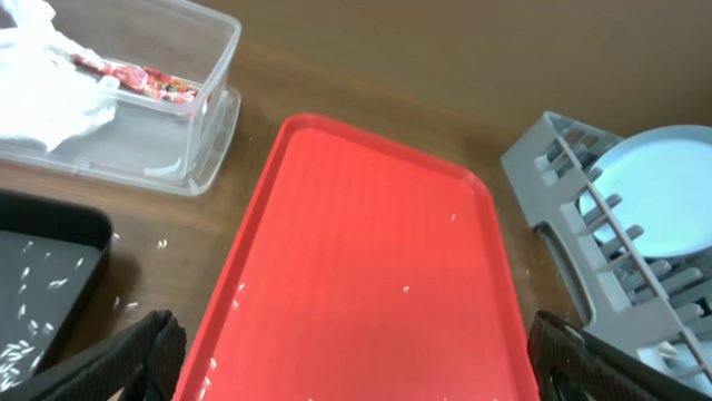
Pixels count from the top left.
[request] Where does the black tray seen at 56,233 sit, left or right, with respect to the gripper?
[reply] left
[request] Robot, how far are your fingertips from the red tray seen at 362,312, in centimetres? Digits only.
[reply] 25.1
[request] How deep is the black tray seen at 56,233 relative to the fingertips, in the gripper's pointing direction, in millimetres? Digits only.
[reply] 168
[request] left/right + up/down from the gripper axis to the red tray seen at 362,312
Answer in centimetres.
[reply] 0.5 to the right, 16.9 down
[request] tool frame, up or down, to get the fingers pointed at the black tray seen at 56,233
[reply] down
